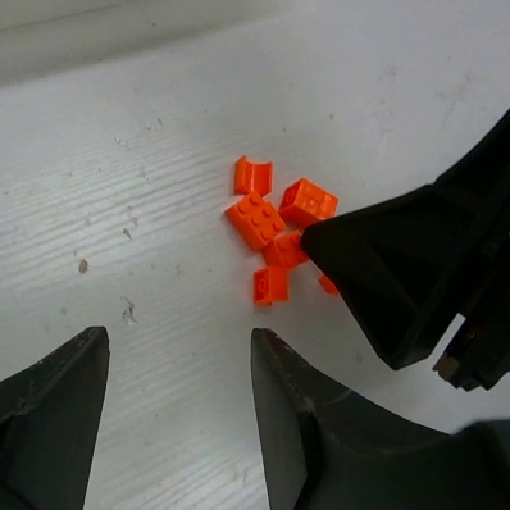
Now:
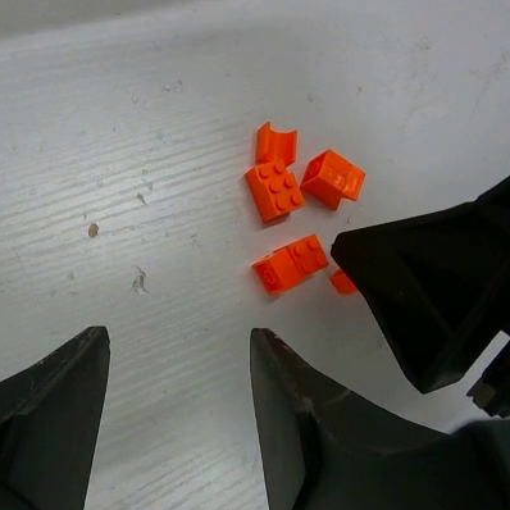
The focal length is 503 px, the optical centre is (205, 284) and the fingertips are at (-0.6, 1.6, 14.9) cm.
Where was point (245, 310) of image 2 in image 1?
[230, 334]
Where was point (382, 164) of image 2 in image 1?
[355, 188]
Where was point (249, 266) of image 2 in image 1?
[233, 292]
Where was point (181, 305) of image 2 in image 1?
[169, 332]
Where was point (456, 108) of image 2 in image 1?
[424, 129]
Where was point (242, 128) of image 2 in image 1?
[220, 162]
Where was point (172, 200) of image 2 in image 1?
[156, 233]
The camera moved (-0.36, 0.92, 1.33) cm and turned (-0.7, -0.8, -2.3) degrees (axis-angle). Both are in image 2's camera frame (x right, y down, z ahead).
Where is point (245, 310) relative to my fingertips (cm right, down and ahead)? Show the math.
Match in image 1: (230, 334)
Lens distortion: small
Corrected for the turn = (230, 334) rotated by (0.7, 0.8, 2.3) degrees = (235, 329)
Parallax in y = 329 − 310 = 19 px
Pixels from centre = 329 − 284 = 45 px
Depth = (focal length × move down − pixels from centre × move ahead) ÷ parallax = (503 × 0.92 − 45 × 1.33) ÷ 19 = (462.76 − 59.85) ÷ 19 = 402.91 ÷ 19 = 21.2 cm
Right of the camera = (x − centre x) × depth ÷ focal length = (245 − 205) × 21.2 ÷ 503 = 1.7 cm
Down from the camera = (y − centre y) × depth ÷ focal length = (310 − 284) × 21.2 ÷ 503 = 1.1 cm
From the fingertips = (right, down, depth) − fingertips = (1.7, 1.1, 21.2) − (-0.6, 1.6, 14.9) = (2.3, -0.5, 6.3) cm
Would the fingertips close on that exact spot? no
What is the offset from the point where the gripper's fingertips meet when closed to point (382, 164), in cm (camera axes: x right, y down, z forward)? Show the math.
Match in image 1: (355, 188)
Lens distortion: small
Corrected for the turn = (355, 188) rotated by (0.7, 0.8, 2.3) degrees = (367, 187)
Parallax in y = 187 − 164 = 23 px
Pixels from centre = 187 − 284 = -97 px
Depth = (focal length × move down − pixels from centre × move ahead) ÷ parallax = (503 × 0.92 − (-97) × 1.33) ÷ 23 = (462.76 − (-129.01)) ÷ 23 = 591.77 ÷ 23 = 25.7 cm
Right of the camera = (x − centre x) × depth ÷ focal length = (382 − 205) × 25.7 ÷ 503 = 9.0 cm
Down from the camera = (y − centre y) × depth ÷ focal length = (164 − 284) × 25.7 ÷ 503 = -6.1 cm
From the fingertips = (right, down, depth) − fingertips = (9.0, -6.1, 25.7) − (-0.6, 1.6, 14.9) = (9.6, -7.7, 10.8) cm
Would the fingertips close on that exact spot? no
